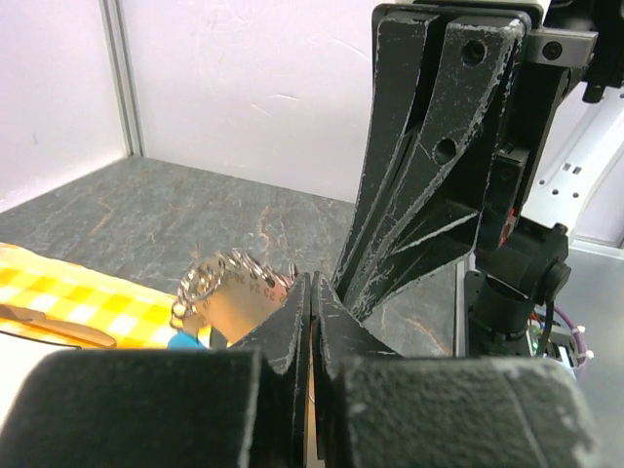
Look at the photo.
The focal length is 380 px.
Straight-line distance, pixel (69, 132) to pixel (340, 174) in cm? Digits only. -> 52.4
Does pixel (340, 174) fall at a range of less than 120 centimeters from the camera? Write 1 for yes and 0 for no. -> 1
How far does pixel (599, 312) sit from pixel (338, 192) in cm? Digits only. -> 47.3
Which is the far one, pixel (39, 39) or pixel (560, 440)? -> pixel (39, 39)
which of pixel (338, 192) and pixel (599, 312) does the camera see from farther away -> pixel (338, 192)
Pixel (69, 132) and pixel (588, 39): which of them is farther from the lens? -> pixel (69, 132)
